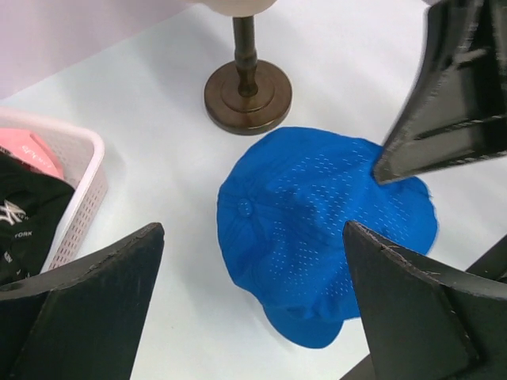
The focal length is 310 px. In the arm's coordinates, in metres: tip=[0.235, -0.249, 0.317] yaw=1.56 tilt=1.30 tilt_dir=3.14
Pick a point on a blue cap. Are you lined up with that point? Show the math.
Blue cap: at (289, 197)
Where the gripper would land if it went straight down: (256, 265)
Offset right in the image ≈ 0.024 m
Offset up in the image ≈ 0.040 m
Image right, in the arm's axes = (cos(yaw), sin(yaw)) = (cos(1.56), sin(1.56)) = (0.011, 1.000)
Image up, in the arm's axes = (-sin(yaw), cos(yaw)) = (-1.000, 0.011)
Move = offset right × image right + offset up × image up = 0.024 × (0.011, 1.000) + 0.040 × (-1.000, 0.011) = (-0.040, 0.024) m
Target = tip + move = (0.235, -0.249) + (-0.040, 0.024) = (0.195, -0.225) m
Distance to move = √((-0.040)² + 0.024²) = 0.047 m
Lined up (within 0.02 m)? 0.047 ≥ 0.02, so no
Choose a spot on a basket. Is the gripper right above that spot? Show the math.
Basket: at (78, 146)
Where the gripper would land if it went straight down: (256, 265)
Offset right in the image ≈ -0.257 m
Offset up in the image ≈ 0.194 m
Image right, in the arm's axes = (cos(yaw), sin(yaw)) = (cos(1.56), sin(1.56)) = (0.011, 1.000)
Image up, in the arm's axes = (-sin(yaw), cos(yaw)) = (-1.000, 0.011)
Move = offset right × image right + offset up × image up = -0.257 × (0.011, 1.000) + 0.194 × (-1.000, 0.011) = (-0.197, -0.255) m
Target = tip + move = (0.235, -0.249) + (-0.197, -0.255) = (0.038, -0.504) m
Distance to move = √((-0.197)² + (-0.255)²) = 0.322 m
Lined up (within 0.02 m)? 0.322 ≥ 0.02, so no
